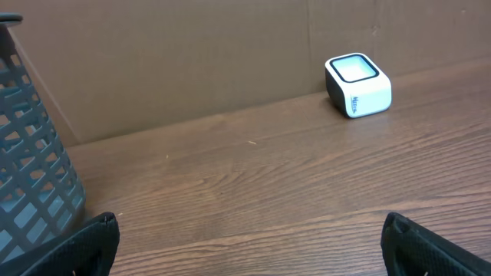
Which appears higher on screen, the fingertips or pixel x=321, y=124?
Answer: Pixel x=321, y=124.
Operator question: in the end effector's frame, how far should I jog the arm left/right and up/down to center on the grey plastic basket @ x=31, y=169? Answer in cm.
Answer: 24.3 left, then 8.1 down
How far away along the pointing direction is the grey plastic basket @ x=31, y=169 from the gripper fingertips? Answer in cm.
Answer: 16.5
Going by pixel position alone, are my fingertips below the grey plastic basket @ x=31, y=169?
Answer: Yes.
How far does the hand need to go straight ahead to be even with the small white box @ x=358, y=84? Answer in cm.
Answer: 38.3
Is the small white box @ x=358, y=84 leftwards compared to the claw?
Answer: No.
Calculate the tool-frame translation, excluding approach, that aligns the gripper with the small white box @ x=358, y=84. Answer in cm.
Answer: 20.6 right, then 3.8 down
